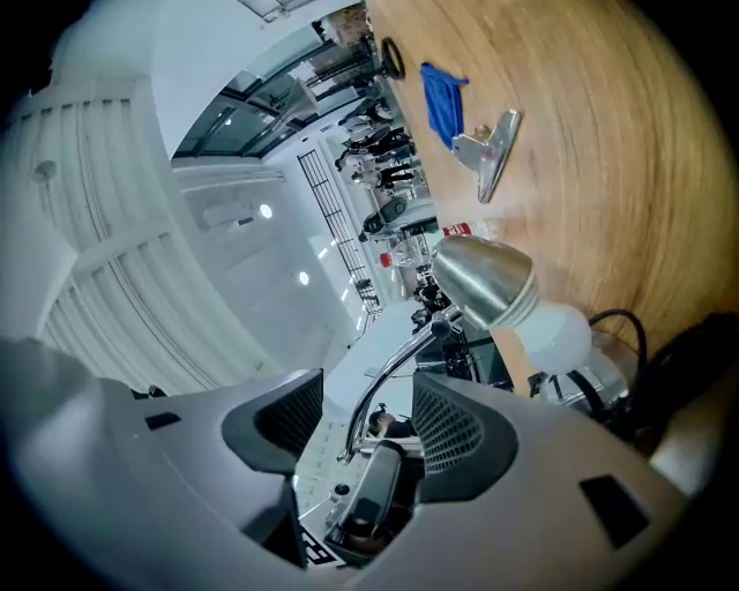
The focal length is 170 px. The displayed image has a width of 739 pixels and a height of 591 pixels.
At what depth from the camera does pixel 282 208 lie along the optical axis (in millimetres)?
6001

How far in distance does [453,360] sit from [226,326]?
2.262 meters

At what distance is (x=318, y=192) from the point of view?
5800mm

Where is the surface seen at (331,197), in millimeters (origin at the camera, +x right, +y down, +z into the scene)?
(-1297, -3412, 5873)

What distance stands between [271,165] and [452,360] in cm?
741.5

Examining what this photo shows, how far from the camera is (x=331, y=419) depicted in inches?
106.60

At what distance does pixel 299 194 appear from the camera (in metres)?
5.889

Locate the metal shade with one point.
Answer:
(484, 277)

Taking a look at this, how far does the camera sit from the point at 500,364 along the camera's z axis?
1408 millimetres

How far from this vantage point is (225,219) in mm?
3841

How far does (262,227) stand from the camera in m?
5.171

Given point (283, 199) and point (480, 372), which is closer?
point (480, 372)

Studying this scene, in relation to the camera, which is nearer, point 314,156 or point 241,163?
point 241,163

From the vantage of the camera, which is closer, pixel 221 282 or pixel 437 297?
pixel 221 282

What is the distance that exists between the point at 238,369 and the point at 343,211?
5.872 m

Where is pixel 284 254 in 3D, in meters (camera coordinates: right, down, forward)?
(-3.083, -1.369, 6.075)

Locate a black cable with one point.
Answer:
(642, 344)

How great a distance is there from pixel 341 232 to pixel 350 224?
0.548m

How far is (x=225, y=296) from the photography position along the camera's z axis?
147.7 cm
